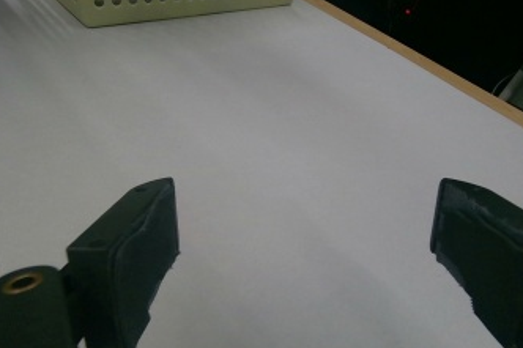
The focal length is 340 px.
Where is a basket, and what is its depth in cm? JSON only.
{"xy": [104, 5], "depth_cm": 29.0}
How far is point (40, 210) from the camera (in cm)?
16.5
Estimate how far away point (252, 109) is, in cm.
26.5
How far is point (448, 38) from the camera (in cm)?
168.6
